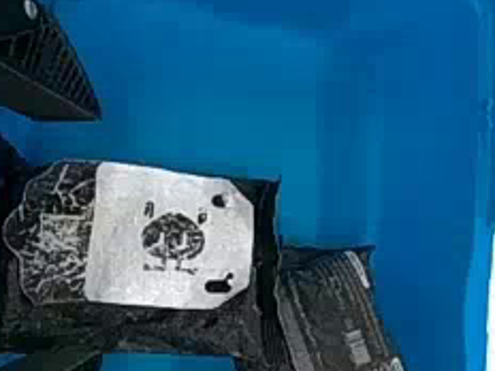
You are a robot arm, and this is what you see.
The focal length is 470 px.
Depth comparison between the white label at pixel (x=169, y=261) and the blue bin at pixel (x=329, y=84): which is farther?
Of the white label at pixel (x=169, y=261) and the blue bin at pixel (x=329, y=84), the one sitting further away is the blue bin.

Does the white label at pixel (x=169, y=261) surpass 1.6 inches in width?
yes

